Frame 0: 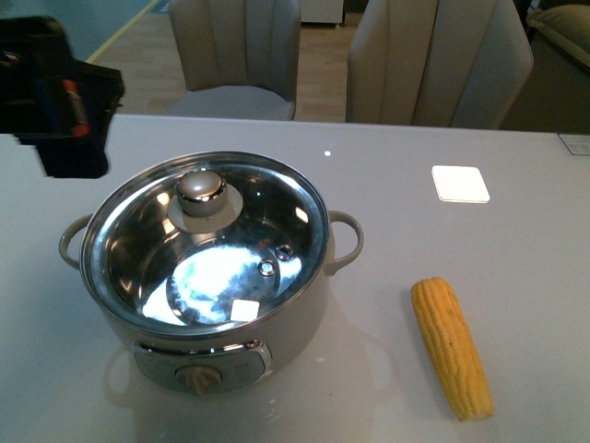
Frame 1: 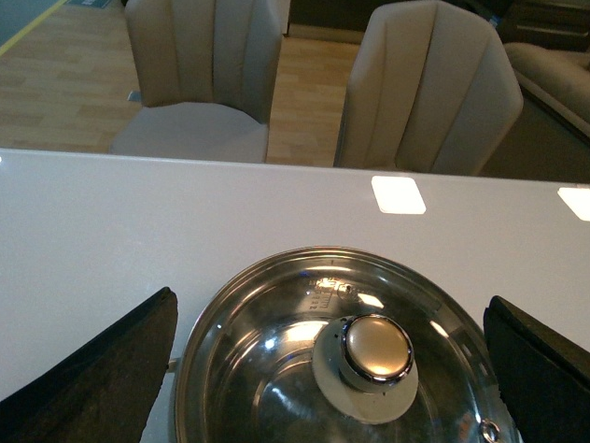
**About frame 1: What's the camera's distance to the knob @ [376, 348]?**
217 mm

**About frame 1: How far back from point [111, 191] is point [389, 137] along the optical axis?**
559 mm

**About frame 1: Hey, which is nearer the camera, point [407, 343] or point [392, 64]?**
point [407, 343]

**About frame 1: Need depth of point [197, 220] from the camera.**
553 mm

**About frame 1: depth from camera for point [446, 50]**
1003 mm

